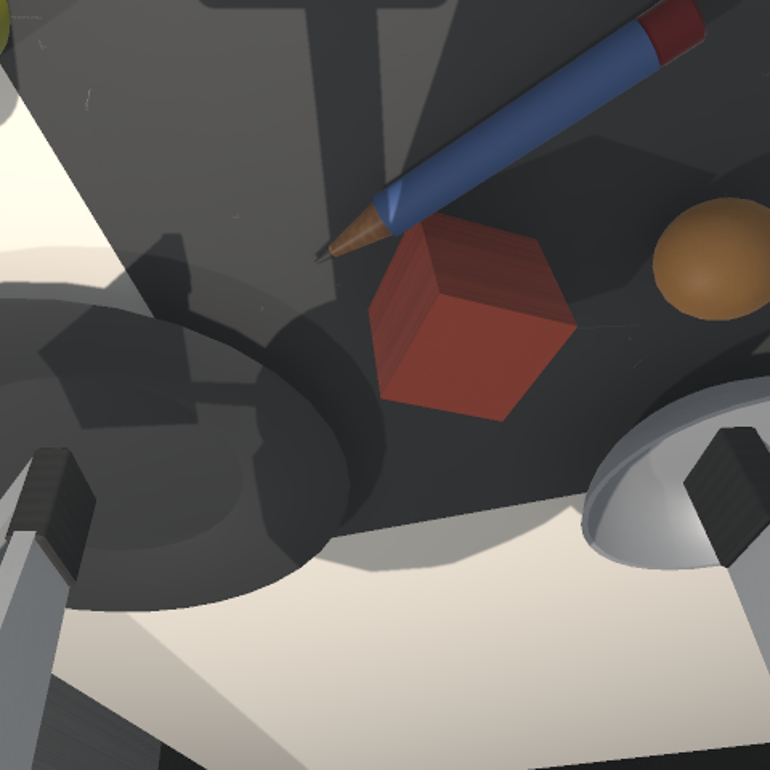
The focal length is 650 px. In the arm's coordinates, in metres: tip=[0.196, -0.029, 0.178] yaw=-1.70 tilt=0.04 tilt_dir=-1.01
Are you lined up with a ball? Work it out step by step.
Ball: pixel (724, 259)
Going straight down, the gripper lands at: (341, 127)
Offset right in the image ≈ 0.115 m
Offset up in the image ≈ -0.030 m
Image right, in the arm's axes = (cos(yaw), sin(yaw)) = (cos(-1.70), sin(-1.70)) = (-0.129, -0.992)
Image up, in the arm's axes = (-sin(yaw), cos(yaw)) = (0.992, -0.129)
Move = offset right × image right + offset up × image up = 0.115 × (-0.129, -0.992) + (-0.030) × (0.992, -0.129) = (-0.045, -0.110) m
New position = tip + move = (0.196, -0.029) + (-0.045, -0.110) = (0.151, -0.139) m
Distance to move = √((-0.045)² + (-0.110)²) = 0.119 m
Lined up (within 0.02 m)? 0.119 ≥ 0.02, so no
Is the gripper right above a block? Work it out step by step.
Block: pixel (466, 318)
Going straight down, the gripper lands at: (341, 127)
Offset right in the image ≈ 0.034 m
Offset up in the image ≈ -0.038 m
Image right, in the arm's axes = (cos(yaw), sin(yaw)) = (cos(-1.70), sin(-1.70)) = (-0.129, -0.992)
Image up, in the arm's axes = (-sin(yaw), cos(yaw)) = (0.992, -0.129)
Move = offset right × image right + offset up × image up = 0.034 × (-0.129, -0.992) + (-0.038) × (0.992, -0.129) = (-0.042, -0.029) m
New position = tip + move = (0.196, -0.029) + (-0.042, -0.029) = (0.154, -0.058) m
Distance to move = √((-0.042)² + (-0.029)²) = 0.051 m
Lined up (within 0.02 m)? 0.051 ≥ 0.02, so no
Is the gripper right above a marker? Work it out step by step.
Marker: pixel (530, 121)
Going straight down, the gripper lands at: (341, 127)
Offset right in the image ≈ 0.053 m
Offset up in the image ≈ 0.006 m
Image right, in the arm's axes = (cos(yaw), sin(yaw)) = (cos(-1.70), sin(-1.70)) = (-0.129, -0.992)
Image up, in the arm's axes = (-sin(yaw), cos(yaw)) = (0.992, -0.129)
Move = offset right × image right + offset up × image up = 0.053 × (-0.129, -0.992) + 0.006 × (0.992, -0.129) = (-0.001, -0.053) m
New position = tip + move = (0.196, -0.029) + (-0.001, -0.053) = (0.195, -0.082) m
Distance to move = √((-0.001)² + (-0.053)²) = 0.053 m
Lined up (within 0.02 m)? 0.053 ≥ 0.02, so no
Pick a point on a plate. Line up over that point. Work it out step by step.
Plate: pixel (100, 387)
Going straight down, the gripper lands at: (341, 127)
Offset right in the image ≈ -0.101 m
Offset up in the image ≈ -0.104 m
Image right, in the arm's axes = (cos(yaw), sin(yaw)) = (cos(-1.70), sin(-1.70)) = (-0.129, -0.992)
Image up, in the arm's axes = (-sin(yaw), cos(yaw)) = (0.992, -0.129)
Move = offset right × image right + offset up × image up = -0.101 × (-0.129, -0.992) + (-0.104) × (0.992, -0.129) = (-0.090, 0.114) m
New position = tip + move = (0.196, -0.029) + (-0.090, 0.114) = (0.106, 0.085) m
Distance to move = √((-0.090)² + 0.114²) = 0.145 m
Lined up before moving (within 0.02 m)? 0.145 ≥ 0.02, so no
